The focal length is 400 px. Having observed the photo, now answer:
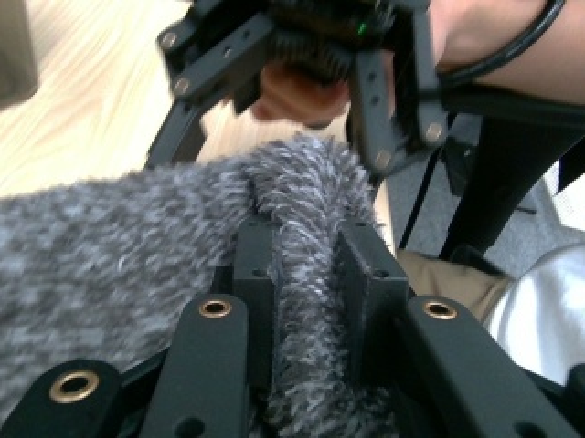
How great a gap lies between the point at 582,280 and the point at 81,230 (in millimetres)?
376

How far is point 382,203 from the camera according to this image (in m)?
0.30

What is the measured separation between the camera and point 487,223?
1.658 ft

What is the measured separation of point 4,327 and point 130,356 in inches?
1.00

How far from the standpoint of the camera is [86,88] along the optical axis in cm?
31.3

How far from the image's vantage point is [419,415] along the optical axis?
0.218 feet

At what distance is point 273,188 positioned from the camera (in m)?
0.09

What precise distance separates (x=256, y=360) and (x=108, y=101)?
29.7 cm

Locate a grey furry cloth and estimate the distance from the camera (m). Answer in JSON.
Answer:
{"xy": [61, 265], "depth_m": 0.082}

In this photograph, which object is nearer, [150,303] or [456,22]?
[150,303]

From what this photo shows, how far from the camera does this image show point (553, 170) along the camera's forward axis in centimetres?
142.1

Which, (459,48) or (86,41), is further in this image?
(86,41)

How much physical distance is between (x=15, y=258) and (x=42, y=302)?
11 millimetres

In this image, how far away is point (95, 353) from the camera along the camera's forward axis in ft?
0.27

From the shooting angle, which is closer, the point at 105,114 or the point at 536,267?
the point at 105,114

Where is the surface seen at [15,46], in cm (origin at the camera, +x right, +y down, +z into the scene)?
(-19.0, -11.9, 25.9)

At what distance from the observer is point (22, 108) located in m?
0.28

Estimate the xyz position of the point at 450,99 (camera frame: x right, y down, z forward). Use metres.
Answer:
(0.129, -0.098, 0.334)
